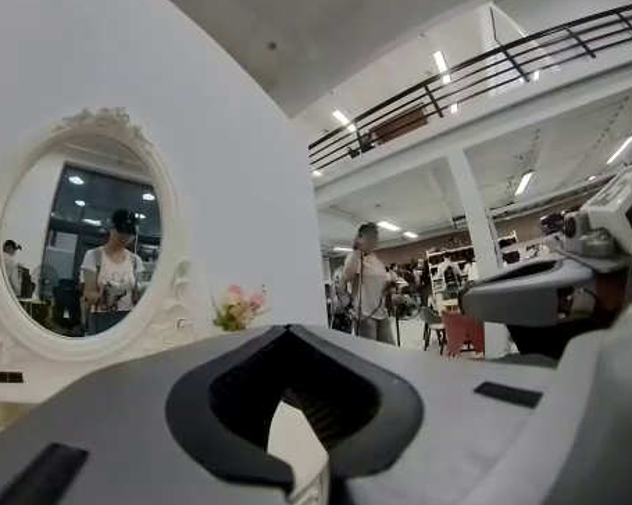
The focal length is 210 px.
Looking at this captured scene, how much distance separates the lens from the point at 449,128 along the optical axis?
2.185m

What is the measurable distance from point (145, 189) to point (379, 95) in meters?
5.478

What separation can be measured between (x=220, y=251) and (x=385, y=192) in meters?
3.365

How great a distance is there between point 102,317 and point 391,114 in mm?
3976

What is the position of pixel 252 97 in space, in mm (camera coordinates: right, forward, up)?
(-343, 939, 867)

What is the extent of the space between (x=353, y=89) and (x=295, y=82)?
137.0 centimetres

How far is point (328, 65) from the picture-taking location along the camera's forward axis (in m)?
3.401

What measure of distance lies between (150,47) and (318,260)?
1.336 metres

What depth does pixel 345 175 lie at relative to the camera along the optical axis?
3.320 m

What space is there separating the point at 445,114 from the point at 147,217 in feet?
11.701

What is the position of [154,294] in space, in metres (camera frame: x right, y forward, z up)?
(-0.426, 0.471, -0.130)

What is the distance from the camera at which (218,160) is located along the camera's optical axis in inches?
28.55

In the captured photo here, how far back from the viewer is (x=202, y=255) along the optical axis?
24.89 inches

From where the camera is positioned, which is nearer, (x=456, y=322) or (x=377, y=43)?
(x=456, y=322)

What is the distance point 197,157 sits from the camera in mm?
649

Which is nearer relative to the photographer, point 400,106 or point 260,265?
point 260,265

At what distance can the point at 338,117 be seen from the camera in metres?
4.660

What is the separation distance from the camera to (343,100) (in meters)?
4.226

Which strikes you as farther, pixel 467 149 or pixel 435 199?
pixel 435 199

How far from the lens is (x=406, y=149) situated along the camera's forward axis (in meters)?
2.625

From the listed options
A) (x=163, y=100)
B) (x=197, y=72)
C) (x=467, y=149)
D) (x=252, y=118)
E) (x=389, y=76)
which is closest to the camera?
(x=163, y=100)

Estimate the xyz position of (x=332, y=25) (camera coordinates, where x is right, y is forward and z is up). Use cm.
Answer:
(48.6, 258.6, 419.1)

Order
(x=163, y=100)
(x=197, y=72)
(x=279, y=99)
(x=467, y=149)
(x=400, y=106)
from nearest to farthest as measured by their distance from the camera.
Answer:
(x=163, y=100) → (x=197, y=72) → (x=467, y=149) → (x=400, y=106) → (x=279, y=99)
